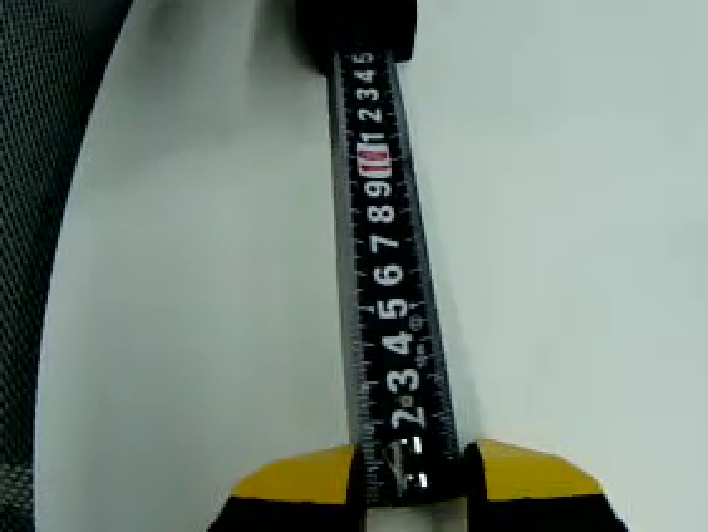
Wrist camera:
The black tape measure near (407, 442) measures 2 cm across.
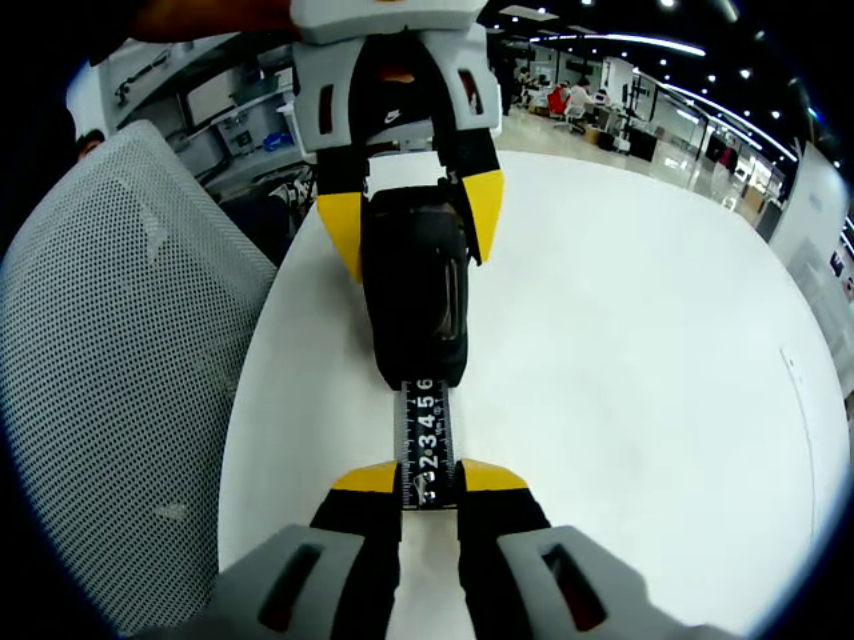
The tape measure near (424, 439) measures 2 cm across.
